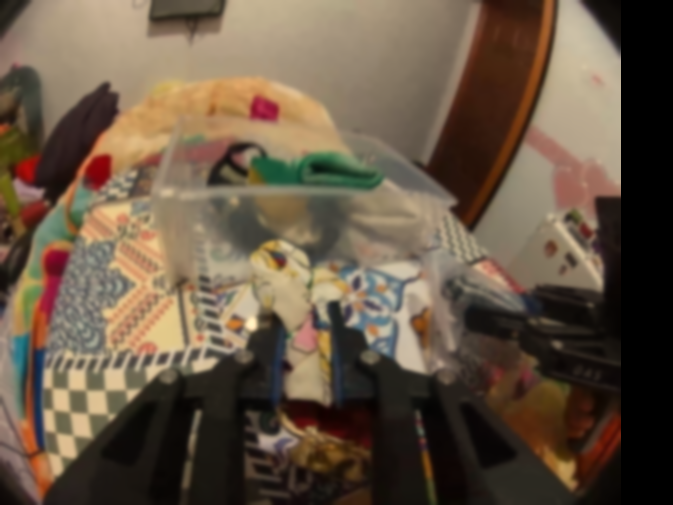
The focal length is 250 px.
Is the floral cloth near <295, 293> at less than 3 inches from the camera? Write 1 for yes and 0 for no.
0
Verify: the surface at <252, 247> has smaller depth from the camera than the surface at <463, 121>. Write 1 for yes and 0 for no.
1
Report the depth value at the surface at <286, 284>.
4.3 inches.
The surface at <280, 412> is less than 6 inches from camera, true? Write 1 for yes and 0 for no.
1
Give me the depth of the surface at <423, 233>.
9.3 inches.
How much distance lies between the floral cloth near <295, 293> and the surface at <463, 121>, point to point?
90.2 inches.
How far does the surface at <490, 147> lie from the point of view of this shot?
55.7 inches.
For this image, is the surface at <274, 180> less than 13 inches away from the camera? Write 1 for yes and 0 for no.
1
